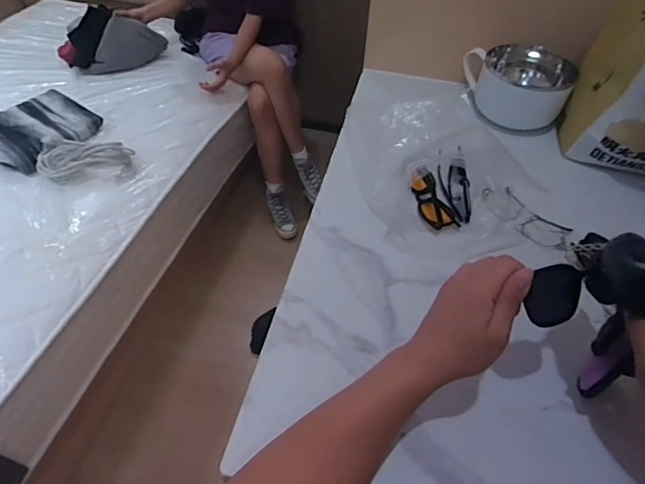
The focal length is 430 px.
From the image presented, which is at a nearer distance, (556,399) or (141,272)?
(556,399)

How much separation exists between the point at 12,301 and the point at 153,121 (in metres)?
0.71

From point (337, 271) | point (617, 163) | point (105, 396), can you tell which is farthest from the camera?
point (105, 396)

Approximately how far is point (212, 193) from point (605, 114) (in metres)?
1.27

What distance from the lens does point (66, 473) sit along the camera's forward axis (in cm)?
122.6

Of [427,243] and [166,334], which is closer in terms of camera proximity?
[427,243]

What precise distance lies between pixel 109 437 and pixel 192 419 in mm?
252

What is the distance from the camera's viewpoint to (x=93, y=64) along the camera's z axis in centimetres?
162.5

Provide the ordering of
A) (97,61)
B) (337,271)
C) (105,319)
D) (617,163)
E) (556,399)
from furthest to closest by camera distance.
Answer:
(97,61)
(105,319)
(617,163)
(337,271)
(556,399)

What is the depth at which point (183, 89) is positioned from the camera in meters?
1.55

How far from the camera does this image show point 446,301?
373 millimetres

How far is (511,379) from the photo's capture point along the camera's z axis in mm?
454

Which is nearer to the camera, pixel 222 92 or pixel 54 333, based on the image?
pixel 54 333

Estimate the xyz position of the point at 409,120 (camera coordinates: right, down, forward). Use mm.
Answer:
(151, -210, 734)

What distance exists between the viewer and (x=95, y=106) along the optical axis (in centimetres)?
153.3

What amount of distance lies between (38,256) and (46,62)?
0.98 meters

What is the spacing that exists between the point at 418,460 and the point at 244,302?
111.8cm

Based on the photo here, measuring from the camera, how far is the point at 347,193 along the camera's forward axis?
64.4 centimetres

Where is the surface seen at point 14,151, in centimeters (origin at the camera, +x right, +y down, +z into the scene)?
(-84.9, -25.0, 120.6)

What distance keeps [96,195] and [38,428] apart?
596 mm

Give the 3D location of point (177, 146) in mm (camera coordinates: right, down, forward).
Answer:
(-464, -305, 1385)

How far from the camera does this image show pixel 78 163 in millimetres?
1229

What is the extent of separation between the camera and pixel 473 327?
0.36 metres
